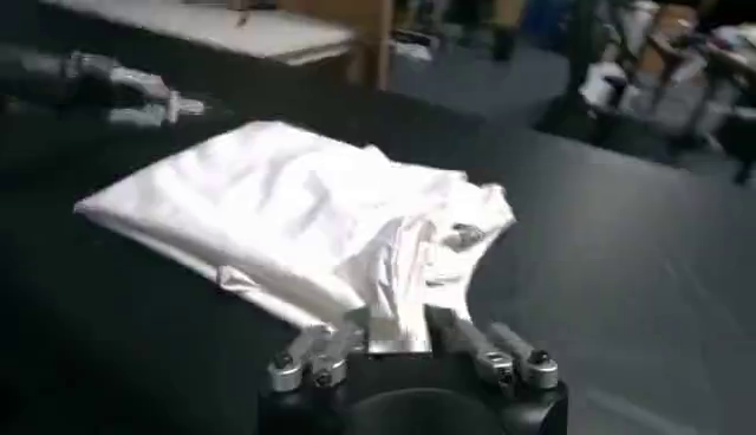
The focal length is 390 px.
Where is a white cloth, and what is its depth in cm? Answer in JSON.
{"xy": [324, 228], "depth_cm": 29.6}
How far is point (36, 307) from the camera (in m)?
0.25
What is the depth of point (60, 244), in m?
0.30
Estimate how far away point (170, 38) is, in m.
0.87
